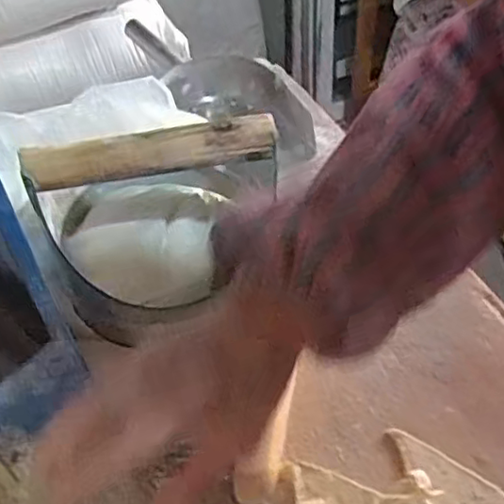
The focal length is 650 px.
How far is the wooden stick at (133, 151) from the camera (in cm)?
42.7
